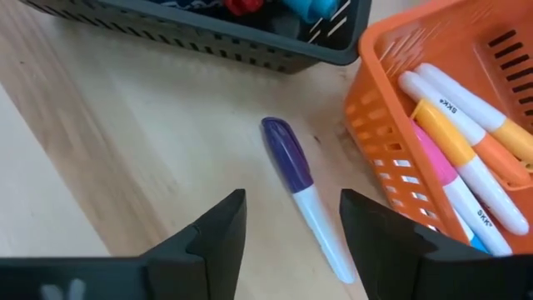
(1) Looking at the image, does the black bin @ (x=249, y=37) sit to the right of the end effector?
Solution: no
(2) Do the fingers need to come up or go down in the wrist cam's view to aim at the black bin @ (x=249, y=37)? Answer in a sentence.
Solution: It has to go up to point at the black bin @ (x=249, y=37).
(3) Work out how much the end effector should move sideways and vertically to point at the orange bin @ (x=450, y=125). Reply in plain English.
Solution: 8.0 cm to the right and 2.1 cm up to line up with the orange bin @ (x=450, y=125).
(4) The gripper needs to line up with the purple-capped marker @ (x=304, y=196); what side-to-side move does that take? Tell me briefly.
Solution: Probably 0.7 cm to the right.
